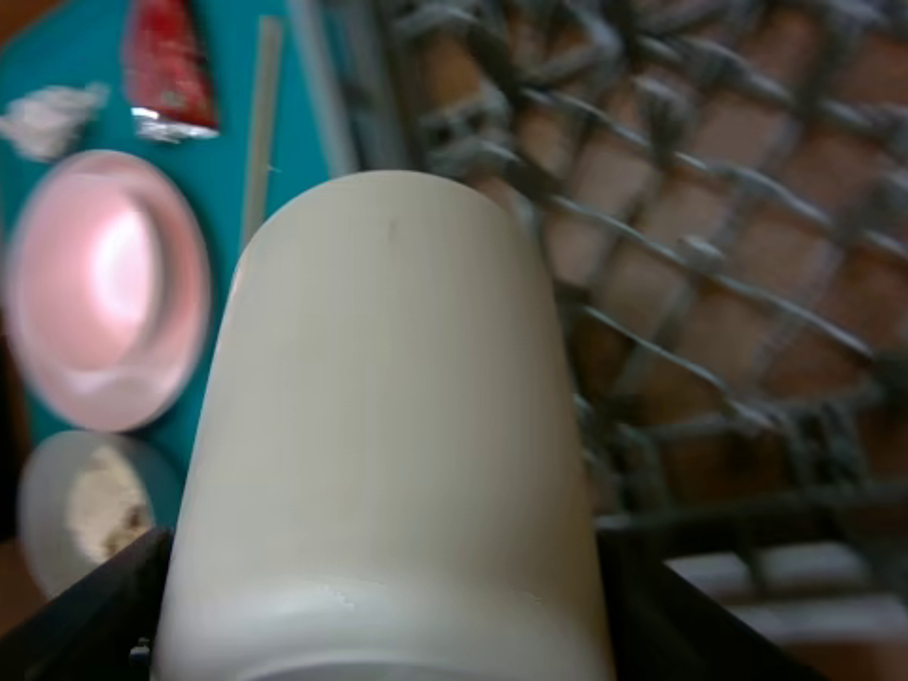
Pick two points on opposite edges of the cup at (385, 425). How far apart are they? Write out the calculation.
Actual size ≈ 5.8 cm
Endpoints: (199, 425), (576, 425)
Size in pixels = 576 − 199 = 377 px
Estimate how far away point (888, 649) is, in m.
0.24
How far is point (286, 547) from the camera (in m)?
0.07
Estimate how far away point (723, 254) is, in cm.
26.2
